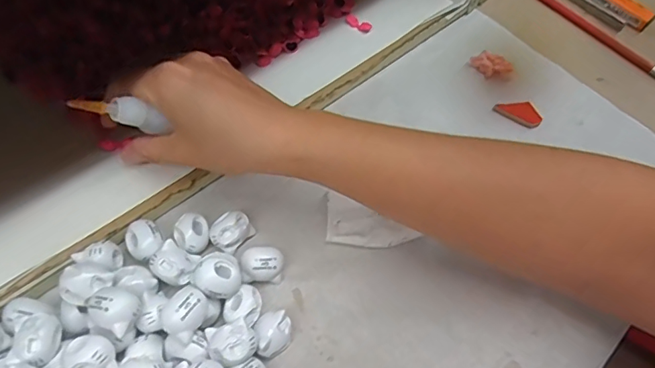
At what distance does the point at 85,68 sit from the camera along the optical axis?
0.334 m

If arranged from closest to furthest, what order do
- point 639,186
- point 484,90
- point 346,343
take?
point 639,186 < point 346,343 < point 484,90

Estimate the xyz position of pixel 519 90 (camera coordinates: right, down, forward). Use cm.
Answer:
(16.0, -7.8, 41.4)

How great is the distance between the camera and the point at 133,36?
353 millimetres

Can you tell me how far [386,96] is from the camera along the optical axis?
0.403m

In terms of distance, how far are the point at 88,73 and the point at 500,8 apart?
42.3 cm

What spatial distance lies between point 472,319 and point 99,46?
1.003ft

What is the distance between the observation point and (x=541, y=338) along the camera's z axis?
0.294 metres

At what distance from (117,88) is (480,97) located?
27.7 cm

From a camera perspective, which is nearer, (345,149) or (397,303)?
(345,149)

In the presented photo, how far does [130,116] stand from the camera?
275 millimetres

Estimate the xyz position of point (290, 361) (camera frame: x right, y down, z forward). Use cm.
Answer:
(-2.1, 10.1, 28.1)

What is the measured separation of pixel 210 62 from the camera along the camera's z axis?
11.14 inches

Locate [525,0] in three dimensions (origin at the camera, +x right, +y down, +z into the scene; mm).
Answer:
(200, -185, 499)

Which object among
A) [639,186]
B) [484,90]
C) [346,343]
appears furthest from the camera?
[484,90]

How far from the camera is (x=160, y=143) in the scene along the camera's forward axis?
285 mm

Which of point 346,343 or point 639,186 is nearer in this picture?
point 639,186

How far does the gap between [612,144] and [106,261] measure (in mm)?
387

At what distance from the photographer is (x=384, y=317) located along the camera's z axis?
297mm

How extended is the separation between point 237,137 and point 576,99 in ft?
0.972

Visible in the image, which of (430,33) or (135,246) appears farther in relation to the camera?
(430,33)

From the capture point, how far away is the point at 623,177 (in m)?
0.252

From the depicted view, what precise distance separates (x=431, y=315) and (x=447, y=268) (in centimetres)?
3.3
